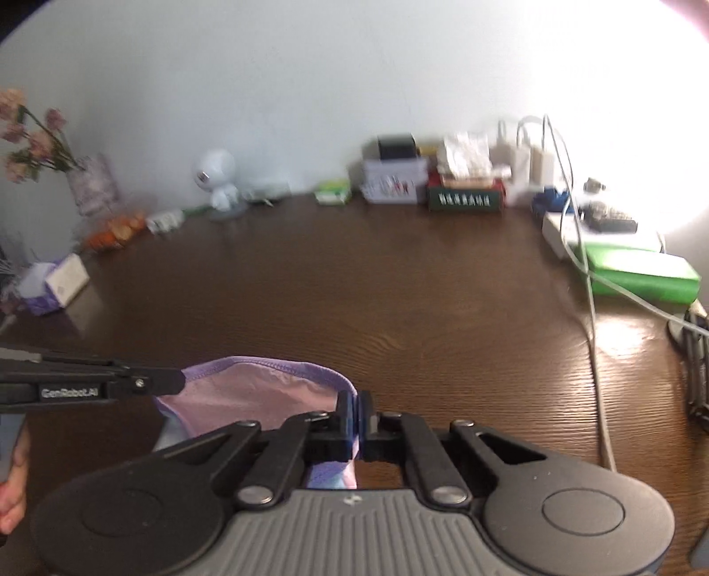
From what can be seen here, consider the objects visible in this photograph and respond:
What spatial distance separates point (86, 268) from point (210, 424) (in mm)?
666

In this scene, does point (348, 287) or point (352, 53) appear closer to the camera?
point (348, 287)

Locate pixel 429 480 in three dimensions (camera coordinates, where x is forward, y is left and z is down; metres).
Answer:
(0.058, -0.015, 0.031)

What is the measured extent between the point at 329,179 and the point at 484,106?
0.30 meters

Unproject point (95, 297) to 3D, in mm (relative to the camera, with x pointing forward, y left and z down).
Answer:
(426, 430, -39)

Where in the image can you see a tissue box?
[56, 282]

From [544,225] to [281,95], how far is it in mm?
477

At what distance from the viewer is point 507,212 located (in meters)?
0.40

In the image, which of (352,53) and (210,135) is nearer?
(352,53)

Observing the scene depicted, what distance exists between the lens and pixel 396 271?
1.066 feet

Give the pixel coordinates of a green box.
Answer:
[643,275]

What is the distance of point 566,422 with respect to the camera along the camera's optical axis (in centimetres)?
16.9

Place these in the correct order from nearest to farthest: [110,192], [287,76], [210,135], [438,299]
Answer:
[438,299]
[287,76]
[210,135]
[110,192]

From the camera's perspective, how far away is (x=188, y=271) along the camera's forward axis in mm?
415

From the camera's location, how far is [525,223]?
370 millimetres

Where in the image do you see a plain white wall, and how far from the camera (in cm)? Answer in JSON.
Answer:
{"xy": [310, 89], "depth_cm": 45.7}

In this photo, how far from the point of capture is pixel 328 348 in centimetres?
25.7

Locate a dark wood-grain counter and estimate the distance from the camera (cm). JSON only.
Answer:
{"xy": [399, 284], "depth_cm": 30.8}

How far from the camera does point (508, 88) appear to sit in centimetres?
36.5

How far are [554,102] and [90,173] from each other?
1.04 m

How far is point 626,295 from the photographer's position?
0.755ft
